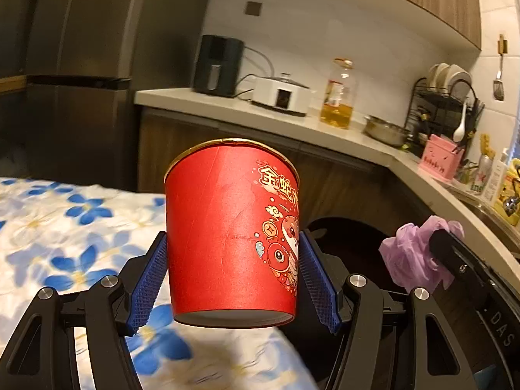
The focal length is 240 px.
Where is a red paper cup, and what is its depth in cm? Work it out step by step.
Location: (231, 193)
Endpoints: (167, 233), (297, 233)
Size in pixels = 297 - 167 = 130 px
Physical size ≈ 5.9 cm
Depth = focal length * physical size / size in pixels = 240 * 5.9 / 130 = 10.9 cm
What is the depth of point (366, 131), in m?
1.086
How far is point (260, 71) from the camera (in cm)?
121.0
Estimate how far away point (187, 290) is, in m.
0.080
